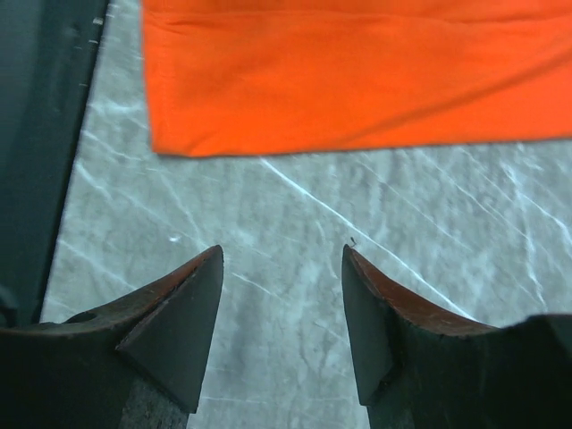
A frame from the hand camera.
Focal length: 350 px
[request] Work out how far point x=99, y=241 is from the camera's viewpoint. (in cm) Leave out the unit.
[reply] 23.7
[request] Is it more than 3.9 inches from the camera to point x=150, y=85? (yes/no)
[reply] yes
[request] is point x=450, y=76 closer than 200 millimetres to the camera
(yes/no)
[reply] no
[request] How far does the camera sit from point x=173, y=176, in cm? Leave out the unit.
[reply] 24.0
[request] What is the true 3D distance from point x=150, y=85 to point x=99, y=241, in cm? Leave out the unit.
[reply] 11.1
